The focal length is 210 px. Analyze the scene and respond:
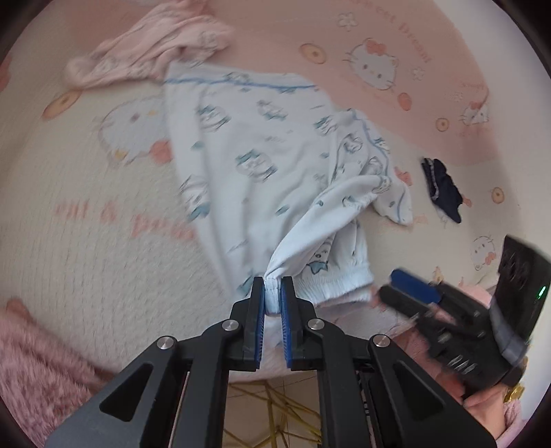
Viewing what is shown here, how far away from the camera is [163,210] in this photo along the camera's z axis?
0.534 ft

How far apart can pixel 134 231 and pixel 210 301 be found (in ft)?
0.281

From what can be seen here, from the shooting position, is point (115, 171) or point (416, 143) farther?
point (416, 143)

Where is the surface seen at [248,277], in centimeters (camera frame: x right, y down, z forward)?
(-2.0, 3.9, 16.9)

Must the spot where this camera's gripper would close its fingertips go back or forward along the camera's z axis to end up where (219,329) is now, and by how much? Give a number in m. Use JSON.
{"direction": "back", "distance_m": 0.057}

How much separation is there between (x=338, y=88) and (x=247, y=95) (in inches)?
8.20

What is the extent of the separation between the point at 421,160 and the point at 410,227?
24.6 cm

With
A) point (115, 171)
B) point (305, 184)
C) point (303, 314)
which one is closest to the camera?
point (303, 314)

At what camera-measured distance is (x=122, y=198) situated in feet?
0.489

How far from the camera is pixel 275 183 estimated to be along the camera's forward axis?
0.211 m

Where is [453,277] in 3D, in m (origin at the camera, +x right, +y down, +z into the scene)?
(0.406, 0.108, 0.342)

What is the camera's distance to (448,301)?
152mm

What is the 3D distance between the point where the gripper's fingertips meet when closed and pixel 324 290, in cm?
5.4

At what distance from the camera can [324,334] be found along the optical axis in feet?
0.235

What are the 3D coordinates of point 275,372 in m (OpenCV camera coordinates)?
(0.002, 0.129, 0.161)

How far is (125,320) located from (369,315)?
9.77 inches

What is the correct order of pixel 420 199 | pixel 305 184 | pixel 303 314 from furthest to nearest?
pixel 420 199
pixel 305 184
pixel 303 314

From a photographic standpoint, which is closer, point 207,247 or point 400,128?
point 207,247

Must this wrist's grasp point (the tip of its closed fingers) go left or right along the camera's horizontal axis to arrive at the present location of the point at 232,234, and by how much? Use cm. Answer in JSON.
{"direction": "left", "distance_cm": 3.4}

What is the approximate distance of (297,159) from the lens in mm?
234

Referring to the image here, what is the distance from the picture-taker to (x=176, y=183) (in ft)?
0.568

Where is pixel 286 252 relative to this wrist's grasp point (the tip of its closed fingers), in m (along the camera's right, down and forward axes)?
(0.009, -0.019, 0.012)

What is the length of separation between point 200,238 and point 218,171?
0.067 meters

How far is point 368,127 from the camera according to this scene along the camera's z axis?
327mm

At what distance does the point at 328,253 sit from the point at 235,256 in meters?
0.077

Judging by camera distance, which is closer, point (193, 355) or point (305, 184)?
point (193, 355)

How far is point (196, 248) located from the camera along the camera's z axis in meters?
0.166
